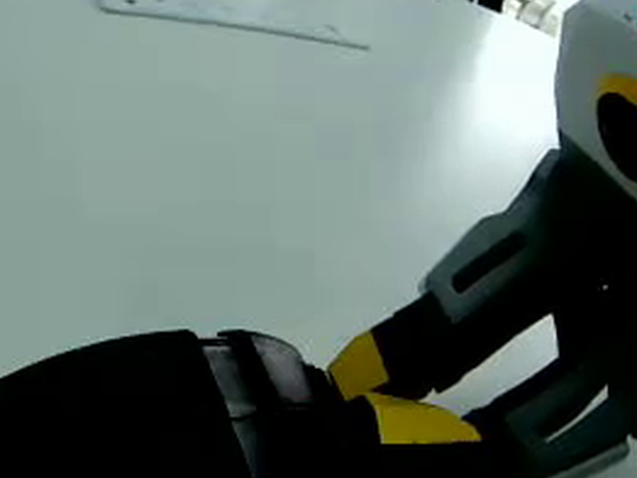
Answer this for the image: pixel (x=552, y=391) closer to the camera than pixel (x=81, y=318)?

Yes.

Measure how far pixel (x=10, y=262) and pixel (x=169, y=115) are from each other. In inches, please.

5.8 inches.

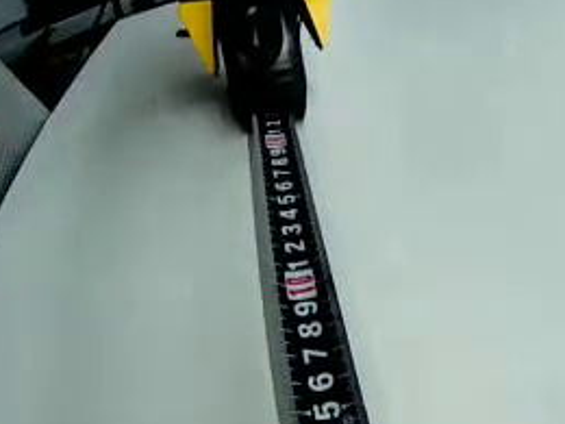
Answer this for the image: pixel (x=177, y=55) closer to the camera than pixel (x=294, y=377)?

No.

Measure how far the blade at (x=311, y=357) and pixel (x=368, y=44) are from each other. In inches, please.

11.4 inches.

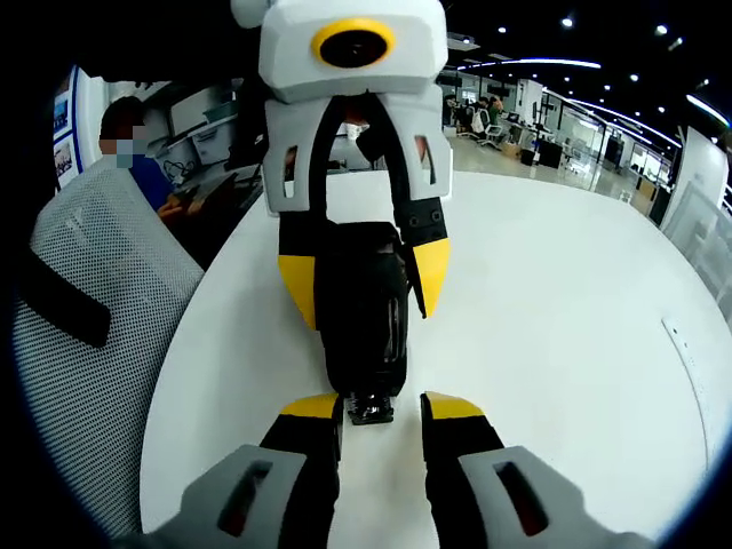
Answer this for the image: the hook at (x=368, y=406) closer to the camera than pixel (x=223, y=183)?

Yes.

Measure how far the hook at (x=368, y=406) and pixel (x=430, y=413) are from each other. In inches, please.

1.7 inches.

